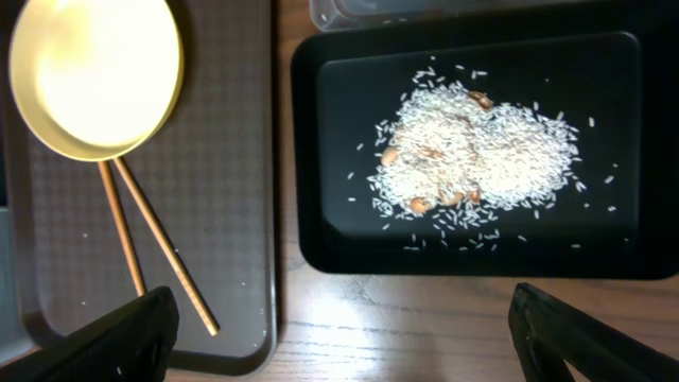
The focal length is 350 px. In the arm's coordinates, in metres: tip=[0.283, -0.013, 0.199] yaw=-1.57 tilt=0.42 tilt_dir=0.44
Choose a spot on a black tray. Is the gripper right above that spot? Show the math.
Black tray: pixel (576, 56)
Spot straight below the gripper: (382, 218)
Error right in the image ≈ 0.145 m
Error up in the image ≈ 0.129 m
Image right, in the arm's axes = (cos(yaw), sin(yaw)) = (cos(-1.57), sin(-1.57)) = (0.001, -1.000)
Image up, in the arm's axes = (-sin(yaw), cos(yaw)) = (1.000, 0.001)
Move = error right × image right + error up × image up = 0.145 × (0.001, -1.000) + 0.129 × (1.000, 0.001) = (0.129, -0.145) m
Goal = tip + move = (0.283, -0.013) + (0.129, -0.145) = (0.412, -0.158) m
Distance to move = √(0.129² + (-0.145)²) = 0.194 m
Lined up (within 0.02 m)? 0.194 ≥ 0.02, so no
